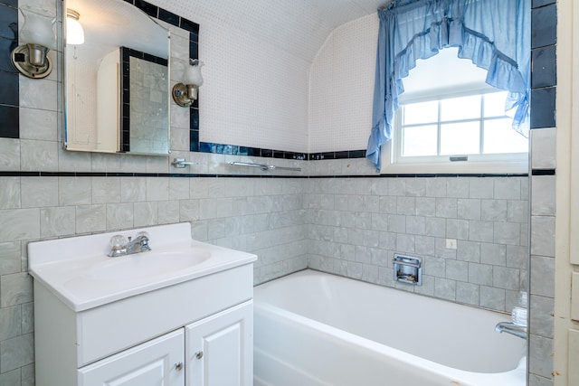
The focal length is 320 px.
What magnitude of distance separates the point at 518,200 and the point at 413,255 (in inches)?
28.5

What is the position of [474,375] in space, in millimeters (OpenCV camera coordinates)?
(753, 744, 1298)

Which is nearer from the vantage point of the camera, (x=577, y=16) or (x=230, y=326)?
(x=577, y=16)

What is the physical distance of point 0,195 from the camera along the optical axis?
1285mm

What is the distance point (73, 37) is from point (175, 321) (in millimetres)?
1331

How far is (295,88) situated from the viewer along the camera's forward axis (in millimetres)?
2717

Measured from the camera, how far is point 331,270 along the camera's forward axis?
271 cm

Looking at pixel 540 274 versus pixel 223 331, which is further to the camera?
pixel 223 331

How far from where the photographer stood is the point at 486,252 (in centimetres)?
197

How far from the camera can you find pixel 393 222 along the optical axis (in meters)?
2.34

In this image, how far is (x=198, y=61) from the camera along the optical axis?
182cm

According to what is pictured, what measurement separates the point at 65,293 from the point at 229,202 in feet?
3.93

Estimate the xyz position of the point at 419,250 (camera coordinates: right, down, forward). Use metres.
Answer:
(0.91, 0.40, 2.23)

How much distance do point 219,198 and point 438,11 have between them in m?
1.86

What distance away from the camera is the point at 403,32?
87.0 inches

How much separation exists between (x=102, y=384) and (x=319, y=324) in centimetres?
101

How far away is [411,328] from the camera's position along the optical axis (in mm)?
2168

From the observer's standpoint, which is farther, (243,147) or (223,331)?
(243,147)

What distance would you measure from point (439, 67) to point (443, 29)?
277 mm

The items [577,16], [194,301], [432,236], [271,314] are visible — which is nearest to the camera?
[577,16]

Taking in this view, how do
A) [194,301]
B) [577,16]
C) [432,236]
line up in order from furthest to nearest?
[432,236], [194,301], [577,16]

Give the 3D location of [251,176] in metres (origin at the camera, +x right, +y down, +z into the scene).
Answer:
(-0.27, -0.12, 2.33)

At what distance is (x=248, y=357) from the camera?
5.03ft
